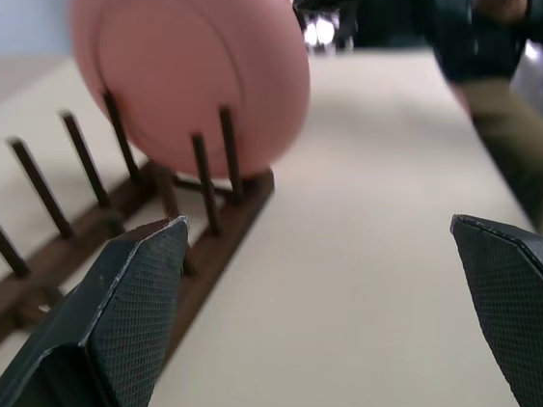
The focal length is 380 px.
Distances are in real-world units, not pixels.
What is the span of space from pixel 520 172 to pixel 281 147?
792 millimetres

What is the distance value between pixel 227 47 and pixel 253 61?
0.017 m

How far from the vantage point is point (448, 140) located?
37.2cm

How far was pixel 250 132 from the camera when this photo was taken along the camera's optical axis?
0.265 m

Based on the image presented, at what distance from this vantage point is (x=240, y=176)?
0.957 feet

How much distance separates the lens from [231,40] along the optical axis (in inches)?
8.65

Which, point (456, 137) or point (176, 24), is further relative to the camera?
point (456, 137)

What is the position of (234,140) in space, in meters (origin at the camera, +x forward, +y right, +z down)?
(0.265, -0.025, -0.044)

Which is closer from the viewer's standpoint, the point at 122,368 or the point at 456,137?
the point at 122,368

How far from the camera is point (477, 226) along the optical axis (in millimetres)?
89

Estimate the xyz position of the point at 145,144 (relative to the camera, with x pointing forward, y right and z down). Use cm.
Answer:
(30.3, -10.0, -4.7)

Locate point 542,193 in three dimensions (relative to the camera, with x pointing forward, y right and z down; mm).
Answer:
(828, 612, -23)

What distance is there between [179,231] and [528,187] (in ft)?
3.147

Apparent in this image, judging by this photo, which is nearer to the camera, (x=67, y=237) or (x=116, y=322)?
(x=116, y=322)

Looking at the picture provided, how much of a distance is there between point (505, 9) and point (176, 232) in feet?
3.507

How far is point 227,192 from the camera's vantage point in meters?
0.303

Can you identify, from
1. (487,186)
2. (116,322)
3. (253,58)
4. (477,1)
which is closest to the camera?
(116,322)

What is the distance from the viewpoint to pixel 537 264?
6.7 cm

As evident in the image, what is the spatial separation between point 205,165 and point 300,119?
73mm

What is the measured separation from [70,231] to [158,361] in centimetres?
23.5

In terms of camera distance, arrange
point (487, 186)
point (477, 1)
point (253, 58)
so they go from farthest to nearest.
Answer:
1. point (477, 1)
2. point (487, 186)
3. point (253, 58)

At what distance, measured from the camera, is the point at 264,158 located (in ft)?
0.941

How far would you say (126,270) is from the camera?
0.226ft
